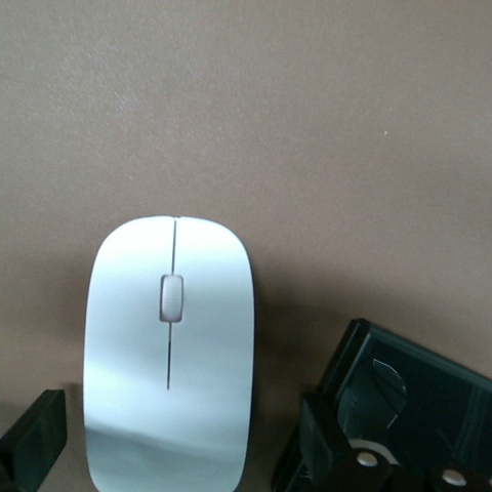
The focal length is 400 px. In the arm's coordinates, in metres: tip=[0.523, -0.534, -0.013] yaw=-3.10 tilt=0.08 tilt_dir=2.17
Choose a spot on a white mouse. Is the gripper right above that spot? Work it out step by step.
White mouse: at (171, 313)
Going straight down, the gripper lands at: (183, 400)
Offset right in the image ≈ -0.002 m
Offset up in the image ≈ 0.044 m
Image right, in the arm's axes = (cos(yaw), sin(yaw)) = (cos(-3.10), sin(-3.10)) = (-0.999, -0.042)
Image up, in the arm's axes = (-sin(yaw), cos(yaw)) = (0.042, -0.999)
Move = offset right × image right + offset up × image up = -0.002 × (-0.999, -0.042) + 0.044 × (0.042, -0.999) = (0.004, -0.044) m
New position = tip + move = (0.523, -0.534) + (0.004, -0.044) = (0.527, -0.578) m
Length of the move = √(0.004² + (-0.044)²) = 0.044 m
Lined up (within 0.02 m)? 0.044 ≥ 0.02, so no
